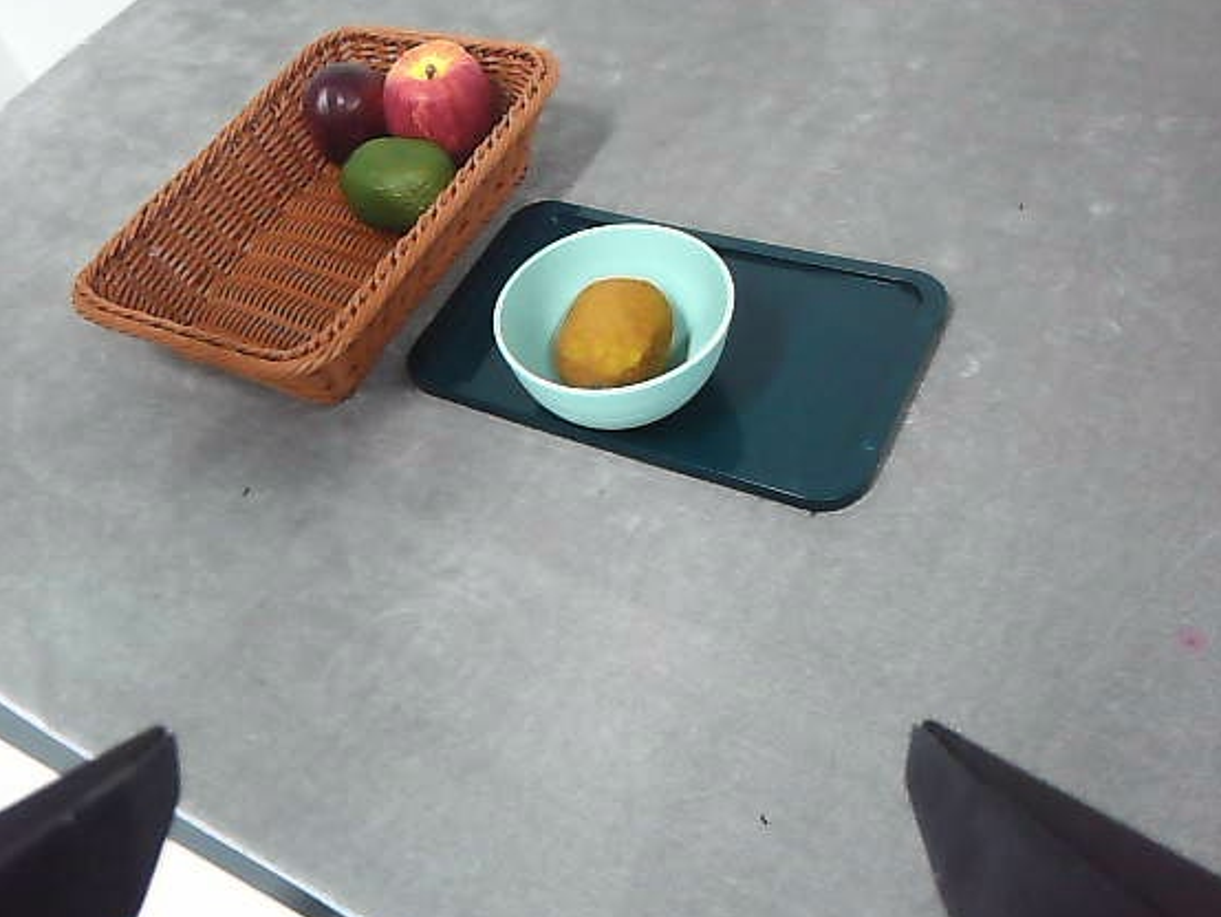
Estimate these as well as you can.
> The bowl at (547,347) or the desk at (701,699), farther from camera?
the bowl
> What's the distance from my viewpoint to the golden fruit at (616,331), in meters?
~0.493 m
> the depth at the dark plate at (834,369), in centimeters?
~51.5 cm
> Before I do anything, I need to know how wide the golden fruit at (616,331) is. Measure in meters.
~0.058 m
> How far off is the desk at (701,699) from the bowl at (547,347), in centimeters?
~20.6 cm
